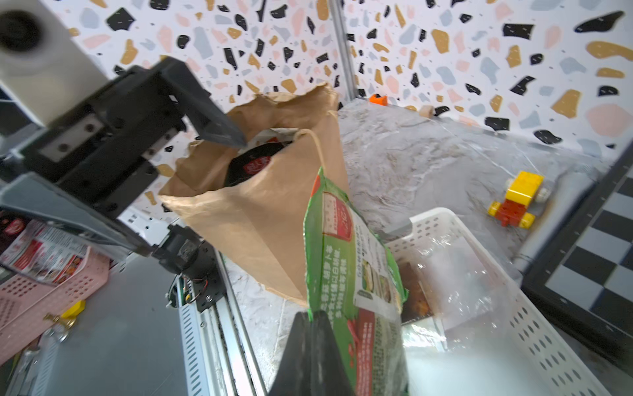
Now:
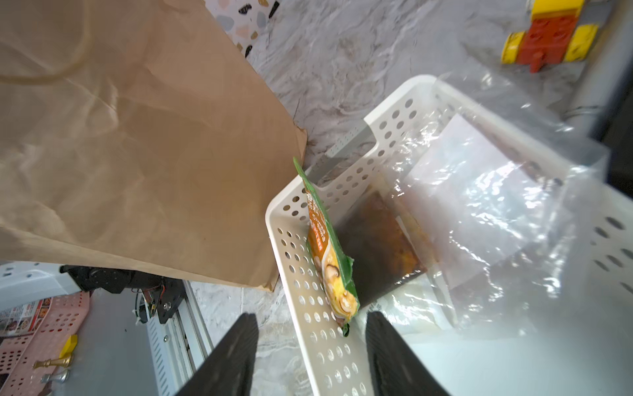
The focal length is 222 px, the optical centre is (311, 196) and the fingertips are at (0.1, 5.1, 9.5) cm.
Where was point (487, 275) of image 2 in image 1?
[465, 324]
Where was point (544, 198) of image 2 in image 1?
[496, 291]
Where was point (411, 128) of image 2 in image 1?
[433, 233]
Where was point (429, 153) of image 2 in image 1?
[444, 251]
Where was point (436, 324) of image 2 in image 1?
[435, 347]
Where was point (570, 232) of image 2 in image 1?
[506, 310]
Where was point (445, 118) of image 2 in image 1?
[455, 236]
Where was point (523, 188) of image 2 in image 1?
[488, 284]
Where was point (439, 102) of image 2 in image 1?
[453, 226]
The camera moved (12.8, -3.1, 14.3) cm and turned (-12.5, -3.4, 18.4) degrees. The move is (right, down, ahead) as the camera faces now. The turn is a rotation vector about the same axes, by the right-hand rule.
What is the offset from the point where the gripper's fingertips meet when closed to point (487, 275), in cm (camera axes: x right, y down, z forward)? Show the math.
Same point in image 1: (465, 324)
Lens distortion: small, but non-square pixels can throw off triangulation
Depth ~ 14.9 cm
Right of the camera ~ 11.9 cm
Down from the camera ~ 4.9 cm
From the fingertips = (right, down, depth) - fingertips = (11.9, 4.9, 14.9) - (0.1, 5.1, 9.5) = (11.8, -0.2, 5.4) cm
Would the fingertips close on that exact spot? no
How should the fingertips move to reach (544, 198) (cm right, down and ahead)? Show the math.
Same point in image 1: (496, 291)
Lens distortion: small, but non-square pixels can throw off triangulation
Depth ~ 12.4 cm
Right of the camera = (x - centre x) * depth / focal length = (544 - 311) * 12.4 / 222 = 13.0 cm
Down from the camera = (y - centre y) * depth / focal length = (198 - 196) * 12.4 / 222 = 0.1 cm
From the fingertips = (right, down, depth) - fingertips = (13.0, 0.1, 12.4) - (0.1, 5.1, 9.5) = (12.9, -5.0, 2.9) cm
Would the fingertips close on that exact spot? no
